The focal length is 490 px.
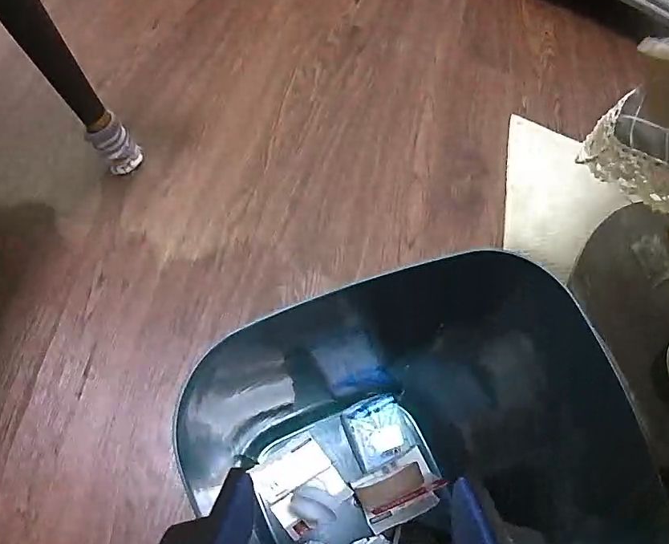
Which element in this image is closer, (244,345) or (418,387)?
(244,345)

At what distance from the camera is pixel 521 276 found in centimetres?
26.1

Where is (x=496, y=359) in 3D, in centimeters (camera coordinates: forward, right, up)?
(33.3, 11.5, -6.0)

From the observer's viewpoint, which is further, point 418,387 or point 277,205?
point 277,205

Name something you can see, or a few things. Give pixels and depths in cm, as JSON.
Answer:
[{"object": "teal trash bin", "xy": [596, 387], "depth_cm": 24.4}]

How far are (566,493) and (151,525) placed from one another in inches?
14.86

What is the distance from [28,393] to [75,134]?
0.365 meters

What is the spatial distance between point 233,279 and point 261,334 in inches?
12.42

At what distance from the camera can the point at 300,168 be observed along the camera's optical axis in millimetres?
618

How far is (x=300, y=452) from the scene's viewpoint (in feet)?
1.457

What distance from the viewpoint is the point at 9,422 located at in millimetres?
434

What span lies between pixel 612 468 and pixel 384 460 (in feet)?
0.799

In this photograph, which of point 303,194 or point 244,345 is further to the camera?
point 303,194

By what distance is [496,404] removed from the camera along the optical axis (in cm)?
35.8

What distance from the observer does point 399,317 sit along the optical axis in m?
0.302

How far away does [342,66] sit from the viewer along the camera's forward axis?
71.8cm

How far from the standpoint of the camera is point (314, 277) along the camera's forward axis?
55.1 centimetres

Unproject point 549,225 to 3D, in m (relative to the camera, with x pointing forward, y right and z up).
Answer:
(0.627, 0.291, 0.071)
